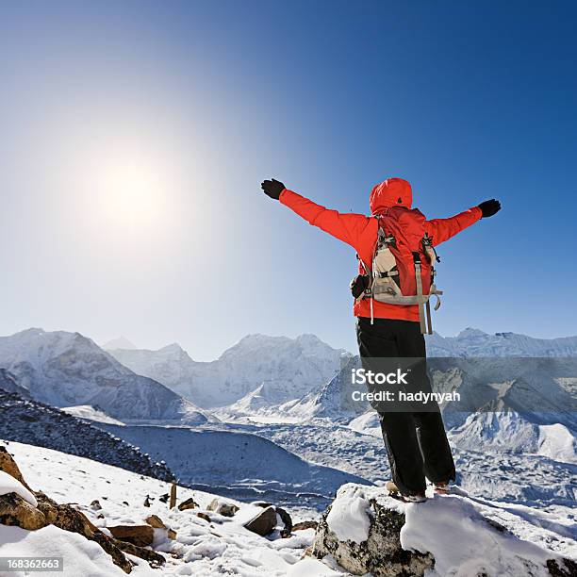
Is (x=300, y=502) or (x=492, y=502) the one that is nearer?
(x=492, y=502)

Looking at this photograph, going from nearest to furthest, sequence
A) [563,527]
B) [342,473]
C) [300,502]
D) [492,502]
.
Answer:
[563,527]
[492,502]
[300,502]
[342,473]

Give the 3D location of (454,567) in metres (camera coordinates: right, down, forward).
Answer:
(1.48, 2.47, 3.17)

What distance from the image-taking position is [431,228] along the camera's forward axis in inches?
170

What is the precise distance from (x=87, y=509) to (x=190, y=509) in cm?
321

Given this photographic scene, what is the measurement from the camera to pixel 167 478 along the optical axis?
2923 cm

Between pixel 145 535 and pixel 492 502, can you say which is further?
pixel 145 535

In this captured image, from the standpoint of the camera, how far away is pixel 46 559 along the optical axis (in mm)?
2770

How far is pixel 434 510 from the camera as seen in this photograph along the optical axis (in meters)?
3.55

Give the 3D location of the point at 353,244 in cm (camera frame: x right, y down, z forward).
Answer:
(75, -51, 415)

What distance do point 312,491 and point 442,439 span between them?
66093 mm

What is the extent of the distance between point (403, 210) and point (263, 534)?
751 centimetres

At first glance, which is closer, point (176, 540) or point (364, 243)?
point (364, 243)

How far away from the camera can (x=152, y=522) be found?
5.84 meters

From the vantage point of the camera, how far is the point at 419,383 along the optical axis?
3.86 metres

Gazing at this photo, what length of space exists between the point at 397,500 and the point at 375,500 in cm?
30

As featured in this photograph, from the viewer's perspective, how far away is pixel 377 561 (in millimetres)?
3752

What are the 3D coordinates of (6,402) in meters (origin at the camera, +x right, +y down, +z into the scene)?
(-27.02, 10.87, 34.16)

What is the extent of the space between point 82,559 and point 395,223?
4.24 m

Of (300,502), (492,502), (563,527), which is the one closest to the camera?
(563,527)

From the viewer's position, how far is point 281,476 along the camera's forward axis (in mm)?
65375

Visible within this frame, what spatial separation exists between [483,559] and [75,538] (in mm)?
3600

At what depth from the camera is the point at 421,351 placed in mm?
4027
